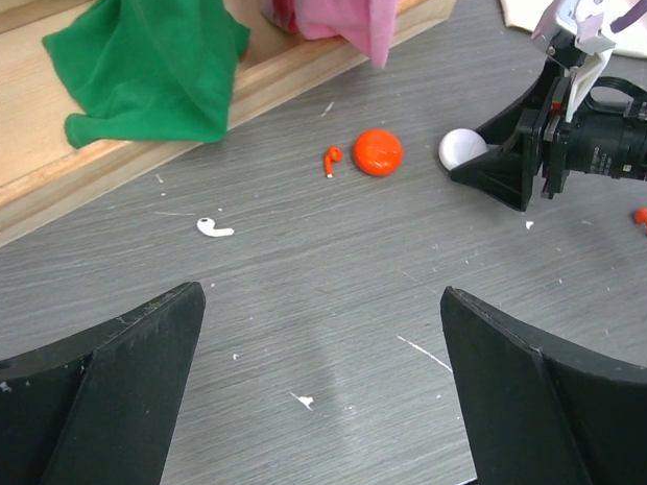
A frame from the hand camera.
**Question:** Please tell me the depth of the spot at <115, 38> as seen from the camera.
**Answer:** Around 16.2 inches.

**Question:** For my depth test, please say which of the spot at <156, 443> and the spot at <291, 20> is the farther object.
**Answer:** The spot at <291, 20>.

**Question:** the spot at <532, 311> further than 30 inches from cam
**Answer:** No.

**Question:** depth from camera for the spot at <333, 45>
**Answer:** Around 15.9 inches.

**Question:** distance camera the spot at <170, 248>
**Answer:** Around 14.5 inches.

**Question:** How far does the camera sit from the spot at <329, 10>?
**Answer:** Around 13.1 inches.

